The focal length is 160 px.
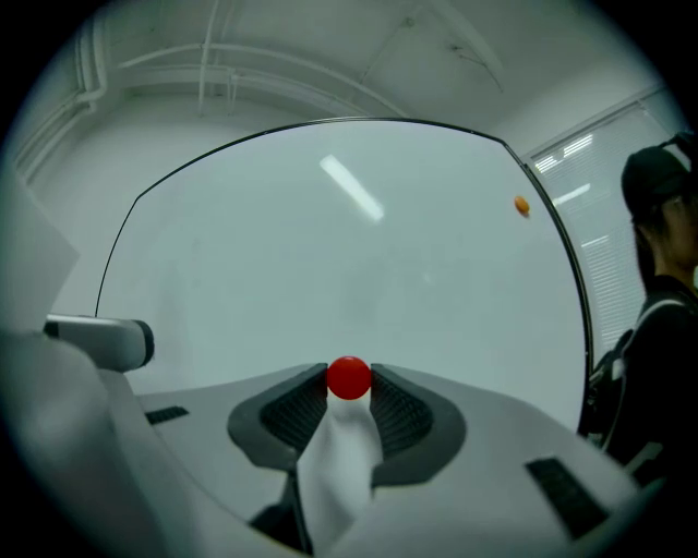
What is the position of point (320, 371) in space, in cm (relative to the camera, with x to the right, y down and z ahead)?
(-1.9, 5.9, 9.7)

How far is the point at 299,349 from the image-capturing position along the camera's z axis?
135mm

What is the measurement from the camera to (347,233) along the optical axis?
0.169 meters

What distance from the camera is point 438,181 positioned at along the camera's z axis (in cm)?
19.0

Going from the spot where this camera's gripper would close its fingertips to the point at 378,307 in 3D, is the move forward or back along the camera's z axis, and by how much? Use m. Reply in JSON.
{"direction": "forward", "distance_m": 0.036}

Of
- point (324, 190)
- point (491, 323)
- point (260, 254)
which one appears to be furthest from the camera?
point (324, 190)

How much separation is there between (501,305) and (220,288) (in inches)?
11.96

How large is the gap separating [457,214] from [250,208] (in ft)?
0.871

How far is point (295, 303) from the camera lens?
148 mm

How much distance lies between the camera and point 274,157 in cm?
23.1

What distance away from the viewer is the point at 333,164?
0.688 ft

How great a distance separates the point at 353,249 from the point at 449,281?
0.100 m

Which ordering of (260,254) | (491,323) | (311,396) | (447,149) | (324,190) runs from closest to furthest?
(311,396) < (491,323) < (260,254) < (324,190) < (447,149)

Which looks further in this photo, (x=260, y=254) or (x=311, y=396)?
(x=260, y=254)

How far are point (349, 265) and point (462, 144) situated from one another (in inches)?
13.23

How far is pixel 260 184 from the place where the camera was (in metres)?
0.208

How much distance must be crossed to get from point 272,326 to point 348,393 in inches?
3.57

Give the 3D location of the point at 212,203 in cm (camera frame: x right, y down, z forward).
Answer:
(-22.5, -12.3, 20.7)

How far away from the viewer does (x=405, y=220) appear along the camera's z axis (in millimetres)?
170

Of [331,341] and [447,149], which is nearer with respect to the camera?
[331,341]

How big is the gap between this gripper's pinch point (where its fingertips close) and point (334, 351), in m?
0.029

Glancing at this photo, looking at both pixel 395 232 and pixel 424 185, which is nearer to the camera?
pixel 395 232

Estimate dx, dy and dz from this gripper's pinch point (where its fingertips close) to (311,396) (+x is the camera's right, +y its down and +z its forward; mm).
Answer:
(-15, 14, -26)

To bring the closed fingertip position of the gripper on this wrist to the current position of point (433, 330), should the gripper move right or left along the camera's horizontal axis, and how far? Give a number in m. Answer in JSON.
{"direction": "right", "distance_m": 0.080}

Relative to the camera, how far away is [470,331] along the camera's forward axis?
129mm

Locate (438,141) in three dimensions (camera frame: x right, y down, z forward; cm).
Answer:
(16.3, -25.4, 22.8)

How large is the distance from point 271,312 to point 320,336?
0.175ft
